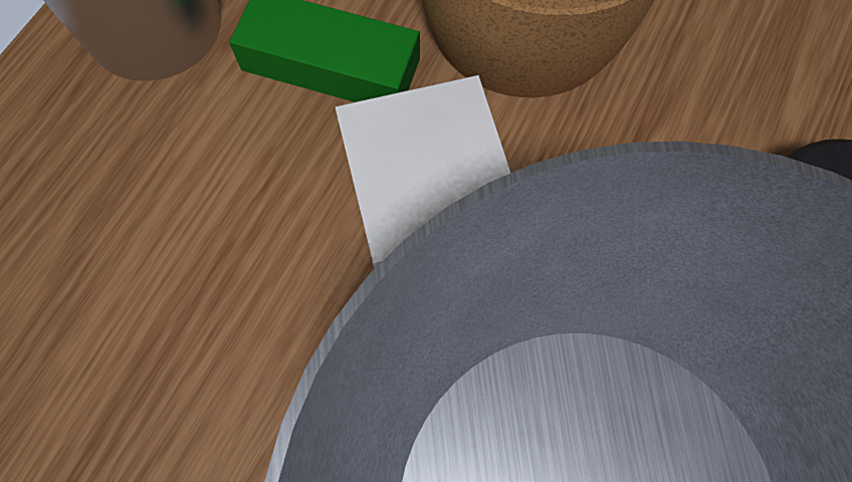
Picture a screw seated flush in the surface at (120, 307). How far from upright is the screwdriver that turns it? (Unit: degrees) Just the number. 0
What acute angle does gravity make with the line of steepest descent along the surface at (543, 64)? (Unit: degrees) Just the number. 4
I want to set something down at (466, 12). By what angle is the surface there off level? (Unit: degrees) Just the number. 89
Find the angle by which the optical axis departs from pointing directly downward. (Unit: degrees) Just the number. 19
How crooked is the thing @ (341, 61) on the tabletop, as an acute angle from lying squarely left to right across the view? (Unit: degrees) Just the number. 17
